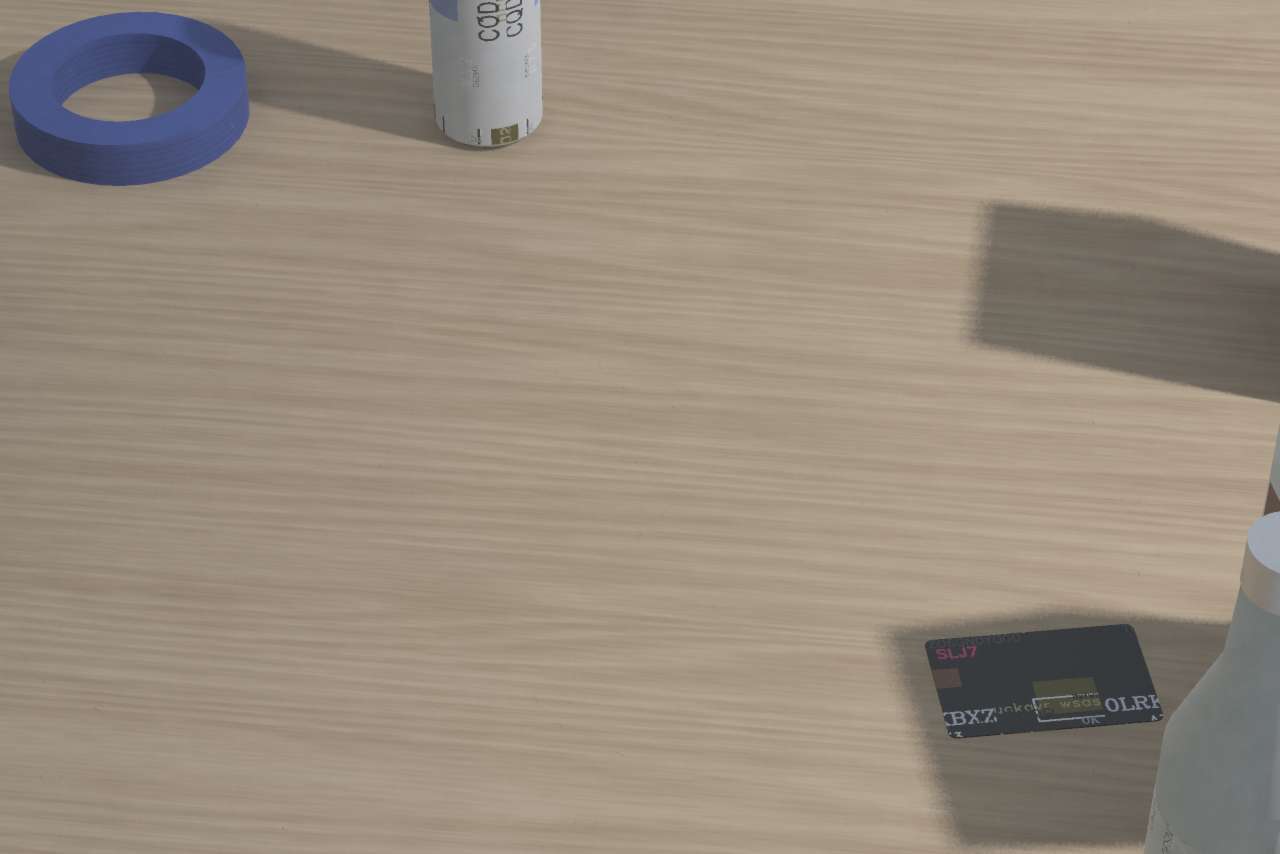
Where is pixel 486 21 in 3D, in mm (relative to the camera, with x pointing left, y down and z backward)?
(72, -191, -1426)

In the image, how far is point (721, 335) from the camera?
4.497 ft

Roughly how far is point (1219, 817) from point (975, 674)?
0.242 m

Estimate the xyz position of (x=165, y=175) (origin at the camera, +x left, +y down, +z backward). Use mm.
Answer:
(228, -121, -1457)

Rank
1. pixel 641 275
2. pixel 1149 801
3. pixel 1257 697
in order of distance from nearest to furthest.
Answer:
pixel 1257 697 → pixel 1149 801 → pixel 641 275

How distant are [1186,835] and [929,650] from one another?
0.793 ft

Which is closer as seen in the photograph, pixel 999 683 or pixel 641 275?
pixel 999 683

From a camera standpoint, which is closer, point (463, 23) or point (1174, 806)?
point (1174, 806)

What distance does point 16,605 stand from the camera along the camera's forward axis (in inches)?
48.73

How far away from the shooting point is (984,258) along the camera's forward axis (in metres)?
1.414

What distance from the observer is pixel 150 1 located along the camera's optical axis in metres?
1.577

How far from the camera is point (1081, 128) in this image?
1494 millimetres

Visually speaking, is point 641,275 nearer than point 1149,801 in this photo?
No

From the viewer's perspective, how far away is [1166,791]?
3.255ft

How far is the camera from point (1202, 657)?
1.217m

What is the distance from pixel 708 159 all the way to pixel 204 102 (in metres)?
0.246

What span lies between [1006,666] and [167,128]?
1.649 ft

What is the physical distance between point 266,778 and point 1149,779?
34.0 centimetres

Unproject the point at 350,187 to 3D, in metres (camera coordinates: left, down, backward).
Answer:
(0.139, -0.115, -1.455)

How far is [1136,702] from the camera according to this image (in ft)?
3.927

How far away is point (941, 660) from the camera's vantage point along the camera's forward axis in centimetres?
121.4

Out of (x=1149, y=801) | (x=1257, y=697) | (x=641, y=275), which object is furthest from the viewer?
(x=641, y=275)

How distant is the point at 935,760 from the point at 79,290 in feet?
1.552
